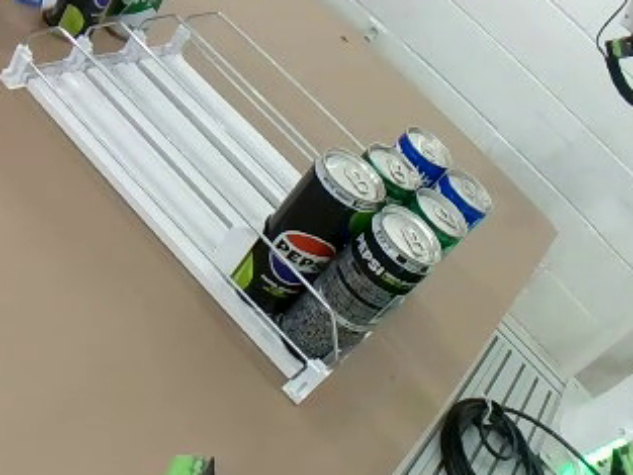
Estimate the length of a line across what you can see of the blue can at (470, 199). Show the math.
Physical span ≈ 5.1 cm
Edges: (447, 171), (484, 216)
Span in the image = sqrt((484 - 447)^2 + (216 - 171)^2) = 58 px
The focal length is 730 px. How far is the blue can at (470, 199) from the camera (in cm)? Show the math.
Distance from the camera = focal length * physical span / span in the image = 730 * 5.1 / 58 = 64.2 cm
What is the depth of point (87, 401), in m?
0.44
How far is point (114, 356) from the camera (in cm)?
47.8
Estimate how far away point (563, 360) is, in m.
2.13
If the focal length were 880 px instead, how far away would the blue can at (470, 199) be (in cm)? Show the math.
Distance from the camera = focal length * physical span / span in the image = 880 * 5.1 / 58 = 77.4 cm
